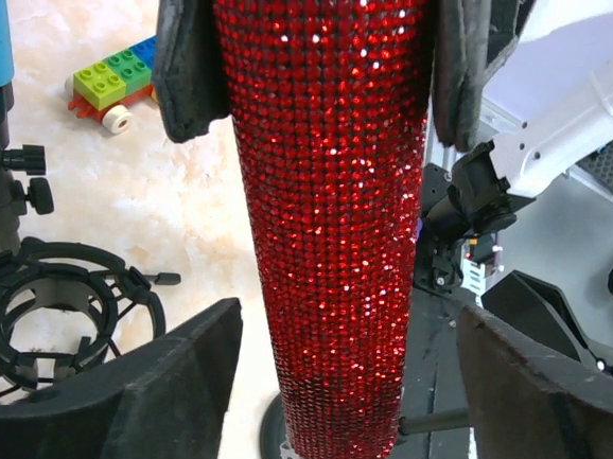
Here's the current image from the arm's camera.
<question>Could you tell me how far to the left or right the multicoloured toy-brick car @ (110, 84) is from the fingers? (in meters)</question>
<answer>left: 0.219 m</answer>
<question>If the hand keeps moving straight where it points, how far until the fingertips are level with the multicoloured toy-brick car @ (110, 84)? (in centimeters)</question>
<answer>31.3 cm</answer>
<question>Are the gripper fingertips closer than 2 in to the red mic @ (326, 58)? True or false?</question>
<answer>false</answer>
